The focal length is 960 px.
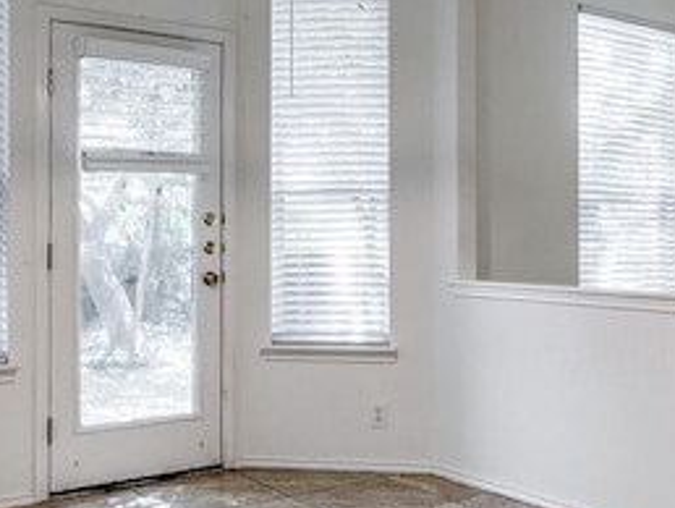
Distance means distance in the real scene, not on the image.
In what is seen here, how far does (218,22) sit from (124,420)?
6.47 feet

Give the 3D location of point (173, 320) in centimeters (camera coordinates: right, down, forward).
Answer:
(-78, 31, 473)

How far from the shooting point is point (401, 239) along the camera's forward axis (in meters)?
4.80

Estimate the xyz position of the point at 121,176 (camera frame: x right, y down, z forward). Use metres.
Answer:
(-1.00, -0.37, 4.56)

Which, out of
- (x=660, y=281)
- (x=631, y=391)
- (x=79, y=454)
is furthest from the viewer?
(x=660, y=281)

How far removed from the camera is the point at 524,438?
14.2ft

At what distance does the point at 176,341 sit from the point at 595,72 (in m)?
2.79

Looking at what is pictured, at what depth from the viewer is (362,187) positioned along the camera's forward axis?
15.8 ft

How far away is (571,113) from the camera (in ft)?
17.4

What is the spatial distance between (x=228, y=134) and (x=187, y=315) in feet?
2.99

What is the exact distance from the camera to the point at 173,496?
4.46m

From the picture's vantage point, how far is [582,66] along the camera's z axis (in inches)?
211

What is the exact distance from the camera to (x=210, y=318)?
4808 mm

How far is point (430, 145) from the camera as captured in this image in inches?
187

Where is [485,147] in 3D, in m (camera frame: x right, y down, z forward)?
(0.77, -0.55, 4.93)

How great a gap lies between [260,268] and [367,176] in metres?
0.71

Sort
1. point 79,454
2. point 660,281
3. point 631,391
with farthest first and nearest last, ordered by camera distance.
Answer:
1. point 660,281
2. point 79,454
3. point 631,391

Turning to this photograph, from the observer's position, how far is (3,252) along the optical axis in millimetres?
4266

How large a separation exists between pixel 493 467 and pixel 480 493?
14cm

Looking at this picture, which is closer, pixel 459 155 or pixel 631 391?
pixel 631 391

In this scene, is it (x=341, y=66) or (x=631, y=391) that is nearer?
(x=631, y=391)

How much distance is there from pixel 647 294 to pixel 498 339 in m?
0.91
